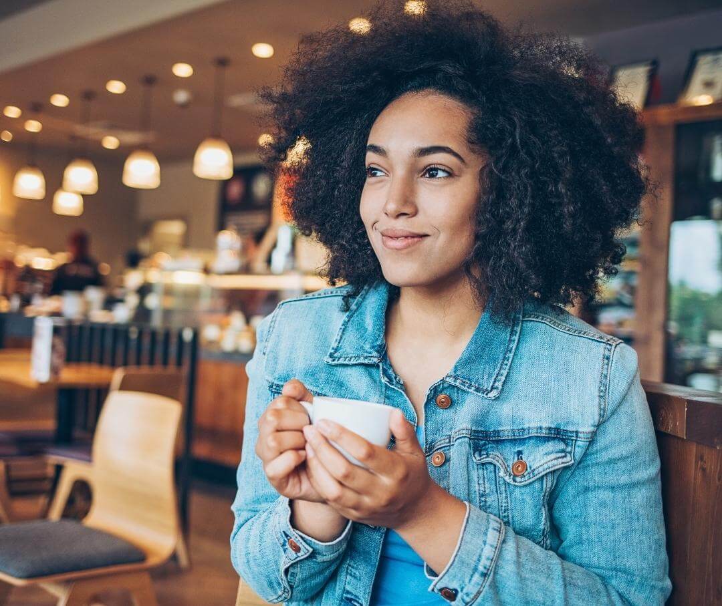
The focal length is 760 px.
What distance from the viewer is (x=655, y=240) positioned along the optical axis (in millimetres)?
4148

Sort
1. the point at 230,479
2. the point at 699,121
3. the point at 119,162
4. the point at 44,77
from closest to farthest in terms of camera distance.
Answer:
1. the point at 699,121
2. the point at 230,479
3. the point at 44,77
4. the point at 119,162

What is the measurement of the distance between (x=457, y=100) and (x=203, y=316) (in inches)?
173

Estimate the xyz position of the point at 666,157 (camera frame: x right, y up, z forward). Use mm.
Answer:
(1651, 788, 4098)

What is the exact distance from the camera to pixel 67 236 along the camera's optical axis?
1072 centimetres

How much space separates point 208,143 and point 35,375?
8.84 feet

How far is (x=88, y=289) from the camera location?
634cm

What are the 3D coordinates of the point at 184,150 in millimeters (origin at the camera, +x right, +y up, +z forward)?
(-2239, 1930, 9594)

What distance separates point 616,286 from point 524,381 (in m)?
3.51

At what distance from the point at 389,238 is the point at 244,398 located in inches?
155

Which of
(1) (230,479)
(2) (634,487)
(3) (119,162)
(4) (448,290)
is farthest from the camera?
(3) (119,162)

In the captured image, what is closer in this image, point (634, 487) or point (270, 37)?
point (634, 487)

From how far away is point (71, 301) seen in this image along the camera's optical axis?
18.2ft

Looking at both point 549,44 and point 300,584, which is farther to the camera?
point 549,44

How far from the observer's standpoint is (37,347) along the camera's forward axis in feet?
10.6

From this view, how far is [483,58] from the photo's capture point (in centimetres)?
123

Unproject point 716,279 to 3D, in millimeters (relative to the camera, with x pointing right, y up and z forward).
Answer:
(1898, 125, 4047)

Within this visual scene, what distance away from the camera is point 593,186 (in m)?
1.25

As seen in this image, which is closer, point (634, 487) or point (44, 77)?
point (634, 487)

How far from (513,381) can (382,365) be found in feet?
0.66

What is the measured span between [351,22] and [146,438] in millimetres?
1244

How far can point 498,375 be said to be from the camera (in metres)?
1.12

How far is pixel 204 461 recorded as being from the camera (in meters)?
4.86
